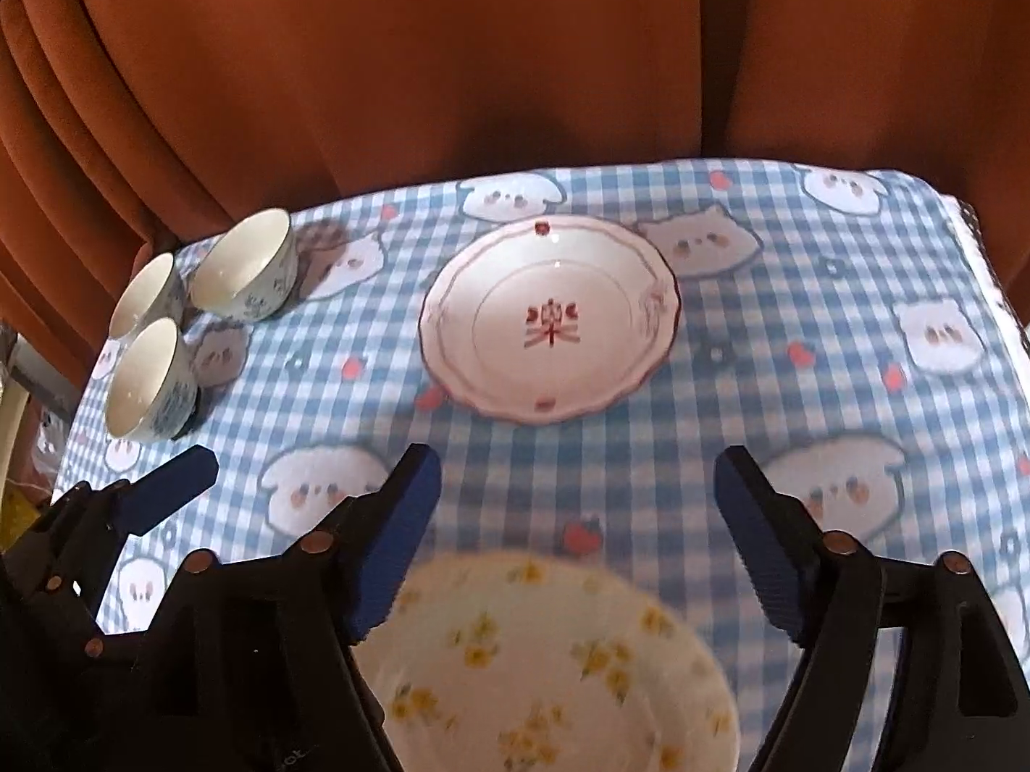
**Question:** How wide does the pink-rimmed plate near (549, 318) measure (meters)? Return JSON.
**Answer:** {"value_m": 0.18}

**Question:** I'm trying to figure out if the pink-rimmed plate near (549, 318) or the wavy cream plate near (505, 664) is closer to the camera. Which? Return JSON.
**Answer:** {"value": "wavy cream plate"}

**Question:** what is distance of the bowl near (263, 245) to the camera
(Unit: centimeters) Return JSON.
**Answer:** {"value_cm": 36}

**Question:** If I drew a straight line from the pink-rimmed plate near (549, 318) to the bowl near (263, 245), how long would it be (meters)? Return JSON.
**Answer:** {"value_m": 0.31}

